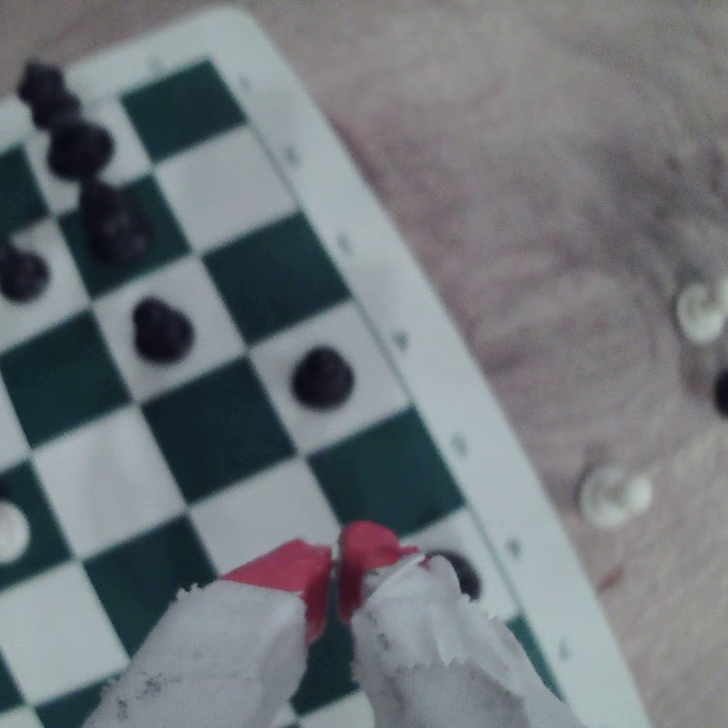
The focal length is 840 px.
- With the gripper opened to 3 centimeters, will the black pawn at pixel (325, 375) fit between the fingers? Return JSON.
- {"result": true}
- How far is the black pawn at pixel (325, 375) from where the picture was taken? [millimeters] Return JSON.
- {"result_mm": 229}
